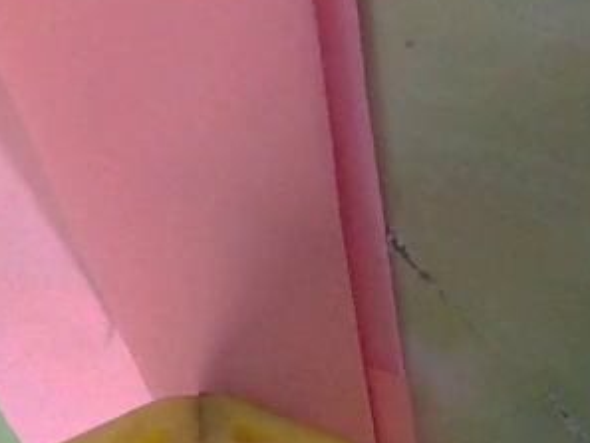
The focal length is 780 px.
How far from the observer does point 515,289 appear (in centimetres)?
6.9

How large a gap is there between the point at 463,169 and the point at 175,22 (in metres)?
0.033

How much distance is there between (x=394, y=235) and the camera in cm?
7.5

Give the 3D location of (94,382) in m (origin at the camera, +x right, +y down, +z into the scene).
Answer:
(-0.028, 0.023, 0.110)

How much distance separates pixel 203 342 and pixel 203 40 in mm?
36

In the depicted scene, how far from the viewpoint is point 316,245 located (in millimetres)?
79

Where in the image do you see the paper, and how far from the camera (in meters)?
(144, 52), 0.083 meters

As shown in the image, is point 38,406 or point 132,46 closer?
point 132,46

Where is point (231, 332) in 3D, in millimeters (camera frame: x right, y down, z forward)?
(-7, 12, 89)

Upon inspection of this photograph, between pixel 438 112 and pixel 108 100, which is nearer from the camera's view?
pixel 438 112

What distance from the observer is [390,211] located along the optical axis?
7.4 centimetres

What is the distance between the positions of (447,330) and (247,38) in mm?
33

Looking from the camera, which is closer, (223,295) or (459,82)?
(459,82)

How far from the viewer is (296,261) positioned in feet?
0.266

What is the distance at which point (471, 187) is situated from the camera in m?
0.069

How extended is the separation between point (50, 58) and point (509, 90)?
0.057 metres

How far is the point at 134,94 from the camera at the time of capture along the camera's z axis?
8.6 cm

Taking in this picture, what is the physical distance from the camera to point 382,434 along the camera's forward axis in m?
0.083
